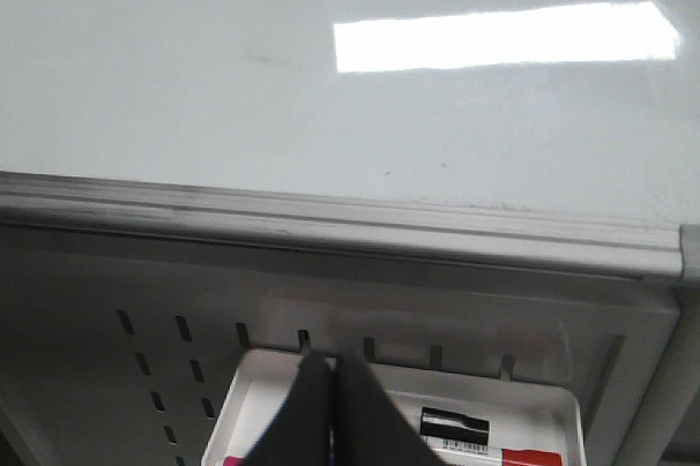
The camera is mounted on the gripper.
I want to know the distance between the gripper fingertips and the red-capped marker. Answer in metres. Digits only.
0.229
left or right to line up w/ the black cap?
right
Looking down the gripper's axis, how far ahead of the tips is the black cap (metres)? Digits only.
0.168
